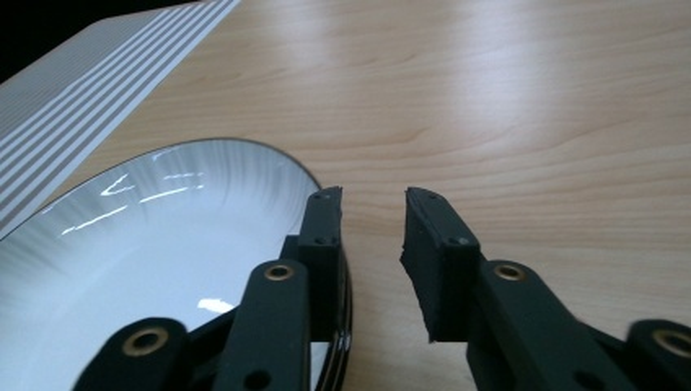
the point at column 318, row 334 depth value: 8.1 cm
nearer to lens (the point at column 543, row 240 / the point at column 413, row 176): The point at column 543, row 240
depth to the point at column 592, row 202: 16.5 cm
Euclidean distance the point at column 489, row 95 to the point at column 413, row 176: 8.6 cm
the point at column 489, row 95 depth value: 23.5 cm
the point at column 48, row 241 camera distance: 17.6 cm
